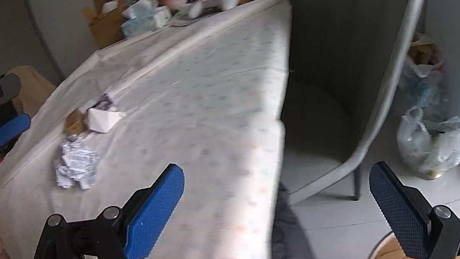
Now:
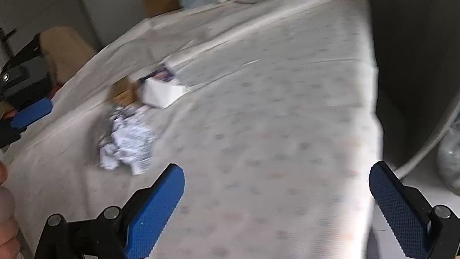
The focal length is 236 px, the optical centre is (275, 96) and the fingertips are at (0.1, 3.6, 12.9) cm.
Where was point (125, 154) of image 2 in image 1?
[74, 172]
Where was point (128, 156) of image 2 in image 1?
[76, 174]
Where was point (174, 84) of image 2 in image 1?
[112, 111]
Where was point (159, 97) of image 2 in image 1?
[101, 123]
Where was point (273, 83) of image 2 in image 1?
[188, 99]
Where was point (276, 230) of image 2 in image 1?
[180, 223]
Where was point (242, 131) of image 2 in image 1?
[161, 144]
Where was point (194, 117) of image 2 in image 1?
[127, 137]
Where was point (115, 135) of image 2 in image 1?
[65, 158]
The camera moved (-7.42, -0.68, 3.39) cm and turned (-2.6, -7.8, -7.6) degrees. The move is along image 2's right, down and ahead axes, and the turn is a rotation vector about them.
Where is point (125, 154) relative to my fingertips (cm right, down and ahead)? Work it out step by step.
In image 1: (74, 172)
Lens distortion: too large to triangulate
Estimated depth ≈ 19.7 cm
Right of the camera ≈ -15.2 cm
Down from the camera ≈ 5.8 cm
From the fingertips = (right, down, depth) - fingertips = (-15.2, 5.8, 19.7) - (0.1, 3.6, 12.9) = (-15.3, 2.2, 6.8) cm
Between the fingers? no
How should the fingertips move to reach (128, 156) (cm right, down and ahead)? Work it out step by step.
In image 1: (76, 174)
Lens distortion: too large to triangulate
Estimated depth ≈ 19.9 cm
Right of the camera ≈ -15.0 cm
Down from the camera ≈ 6.0 cm
From the fingertips = (right, down, depth) - fingertips = (-15.0, 6.0, 19.9) - (0.1, 3.6, 12.9) = (-15.1, 2.4, 7.0) cm
Between the fingers? no
